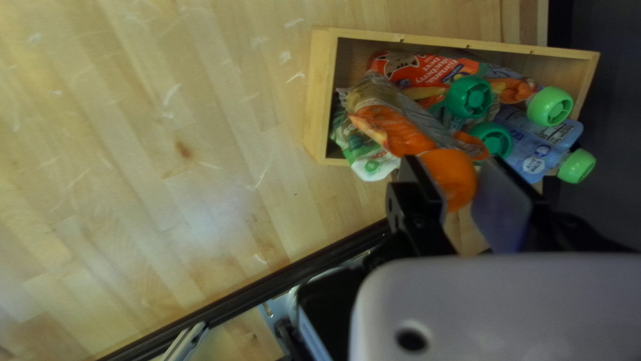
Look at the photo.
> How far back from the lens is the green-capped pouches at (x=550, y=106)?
It's roughly 0.277 meters from the lens.
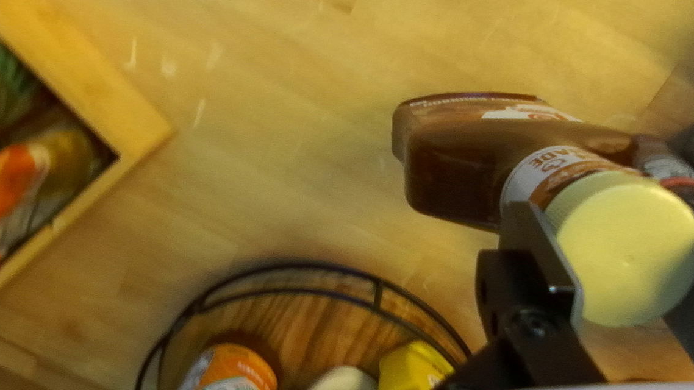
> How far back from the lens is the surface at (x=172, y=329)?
It's roughly 0.422 meters from the lens.
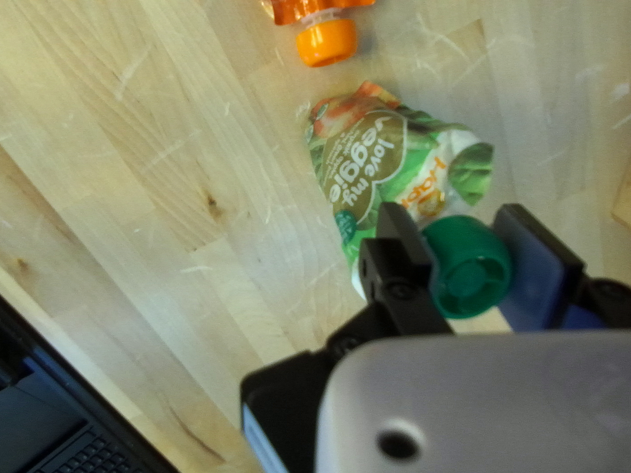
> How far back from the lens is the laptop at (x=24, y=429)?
It's roughly 0.628 meters from the lens.
